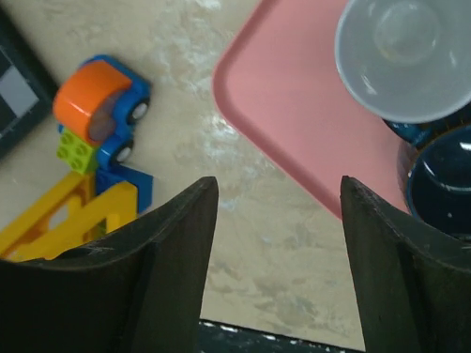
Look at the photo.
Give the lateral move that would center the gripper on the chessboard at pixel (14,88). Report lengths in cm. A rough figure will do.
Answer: Left 24cm
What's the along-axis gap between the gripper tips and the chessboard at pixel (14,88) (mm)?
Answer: 168mm
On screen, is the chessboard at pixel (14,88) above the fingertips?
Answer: Yes
